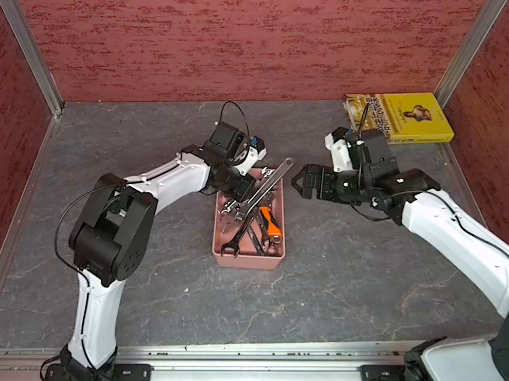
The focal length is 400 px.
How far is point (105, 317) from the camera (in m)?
0.588
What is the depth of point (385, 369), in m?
0.769
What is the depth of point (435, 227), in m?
0.538
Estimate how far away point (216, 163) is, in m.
0.735
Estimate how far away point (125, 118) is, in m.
1.201
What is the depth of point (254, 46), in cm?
110.6
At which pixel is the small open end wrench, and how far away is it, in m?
(182, 245), 0.946 m
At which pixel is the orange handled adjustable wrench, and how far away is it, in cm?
(273, 228), 89.3 cm
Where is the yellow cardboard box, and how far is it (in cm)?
(409, 119), 115.8 cm
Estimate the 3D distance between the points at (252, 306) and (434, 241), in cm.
44.3
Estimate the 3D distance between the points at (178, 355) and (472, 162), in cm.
91.3
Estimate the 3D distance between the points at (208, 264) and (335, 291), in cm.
28.9
